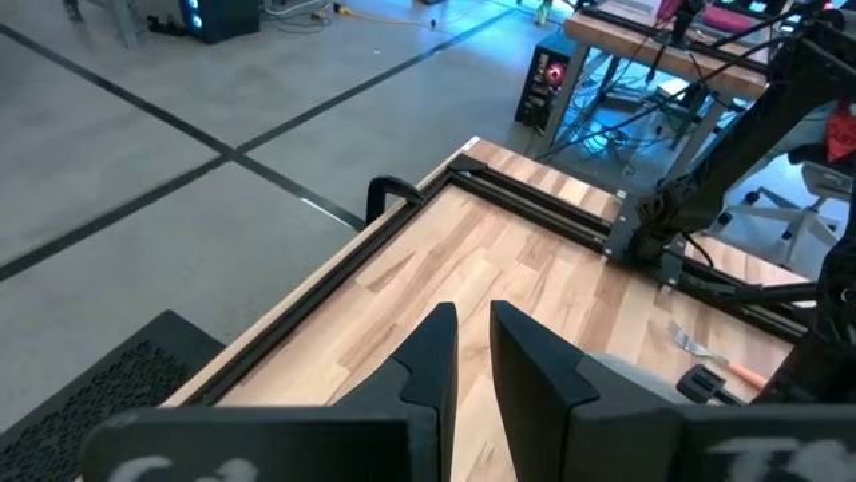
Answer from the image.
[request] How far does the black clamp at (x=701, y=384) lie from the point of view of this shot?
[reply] about 18.9 inches
